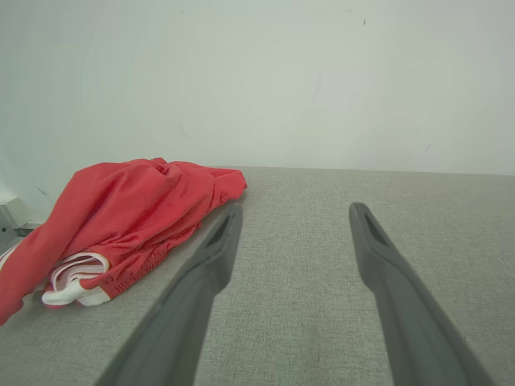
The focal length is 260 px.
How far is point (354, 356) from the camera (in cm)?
19.3
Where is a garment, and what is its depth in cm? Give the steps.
Position in the image: (133, 205)
Endpoints: (62, 192), (136, 281)
Span in the image = √((136 - 62)² + (281 - 192)²) = 116 px
Physical span ≈ 10.3 cm
Distance = focal length · physical span / span in the image = 260 · 10.3 / 116 = 23.1 cm
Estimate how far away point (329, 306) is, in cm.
22.6
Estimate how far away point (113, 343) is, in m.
0.204
